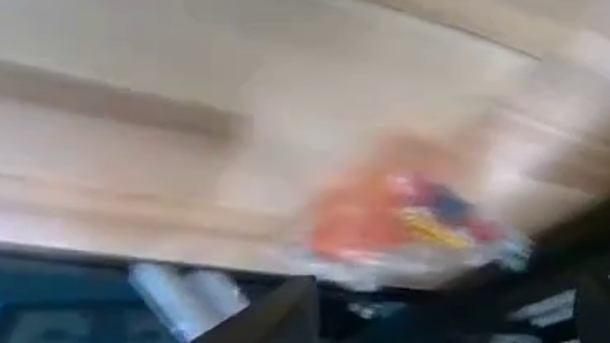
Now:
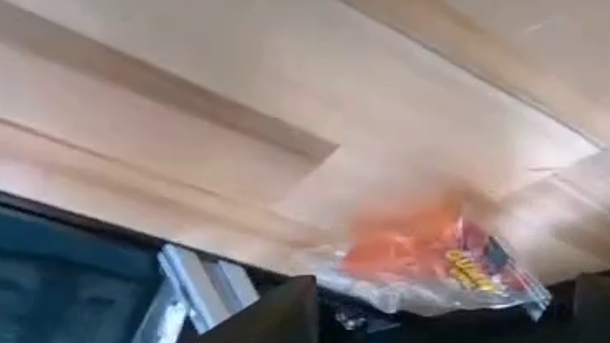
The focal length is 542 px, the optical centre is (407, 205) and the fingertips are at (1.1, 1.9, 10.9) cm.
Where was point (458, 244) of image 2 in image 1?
[410, 200]
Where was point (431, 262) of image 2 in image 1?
[387, 226]
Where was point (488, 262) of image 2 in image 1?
[446, 214]
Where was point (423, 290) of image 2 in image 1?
[392, 259]
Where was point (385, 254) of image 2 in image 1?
[343, 227]
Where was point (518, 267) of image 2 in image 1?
[484, 215]
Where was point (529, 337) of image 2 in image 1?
[526, 290]
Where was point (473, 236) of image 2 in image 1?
[423, 187]
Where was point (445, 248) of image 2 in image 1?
[398, 207]
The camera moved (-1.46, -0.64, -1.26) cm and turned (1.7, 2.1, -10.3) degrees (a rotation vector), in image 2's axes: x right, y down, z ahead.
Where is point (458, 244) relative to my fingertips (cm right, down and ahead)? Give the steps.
In image 1: (410, 200)
Lens distortion: small
Without the rotation = (410, 200) rotated by (-1.7, -2.1, 10.3) degrees = (390, 215)
Shift in x = 390 - 458 = -68 px
Pixels from centre = 390 - 407 = -17 px
Depth = (focal length · move right - pixels from centre · move ahead) / shift = (542 · (-1.46) - (-17) · (-1.26)) / (-68) = (-791.32 - 21.42) / (-68) = -812.74 / (-68) = 12.0 cm
Right of the camera = (x - centre x) · depth / focal length = (458 - 407) · 12.0 / 542 = 1.1 cm
Down from the camera = (y - centre y) · depth / focal length = (244 - 205) · 12.0 / 542 = 0.9 cm
Offset = (right, down, depth) - fingertips = (1.1, 0.9, 12.0) - (1.1, 1.9, 10.9) = (0.0, -1.0, 1.1) cm
If I closed now, would that point be between the fingertips? maybe
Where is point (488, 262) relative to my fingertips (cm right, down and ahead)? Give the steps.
In image 1: (446, 214)
Lens distortion: small
Without the rotation = (446, 214) rotated by (-1.7, -2.1, 10.3) degrees = (423, 235)
Shift in x = 423 - 488 = -65 px
Pixels from centre = 423 - 407 = 16 px
Depth = (focal length · move right - pixels from centre · move ahead) / shift = (542 · (-1.46) - 16 · (-1.26)) / (-65) = (-791.32 - (-20.16)) / (-65) = -771.16 / (-65) = 11.9 cm
Right of the camera = (x - centre x) · depth / focal length = (488 - 407) · 11.9 / 542 = 1.8 cm
Down from the camera = (y - centre y) · depth / focal length = (262 - 205) · 11.9 / 542 = 1.3 cm
Offset = (right, down, depth) - fingertips = (1.8, 1.3, 11.9) - (1.1, 1.9, 10.9) = (0.7, -0.6, 1.0) cm
If I closed now, would that point be between the fingertips? maybe
